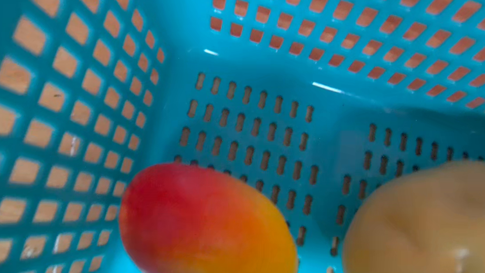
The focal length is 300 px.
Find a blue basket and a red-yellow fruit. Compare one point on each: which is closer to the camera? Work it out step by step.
Blue basket: at (321, 42), depth ≈ 14.3 cm
Red-yellow fruit: at (203, 231), depth ≈ 10.9 cm
Compare the depths: 10.9 < 14.3
Answer: red-yellow fruit
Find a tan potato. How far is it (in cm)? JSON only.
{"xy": [456, 253], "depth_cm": 10.8}
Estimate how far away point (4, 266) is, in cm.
8.5
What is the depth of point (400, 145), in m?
0.17
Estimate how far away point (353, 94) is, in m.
0.17
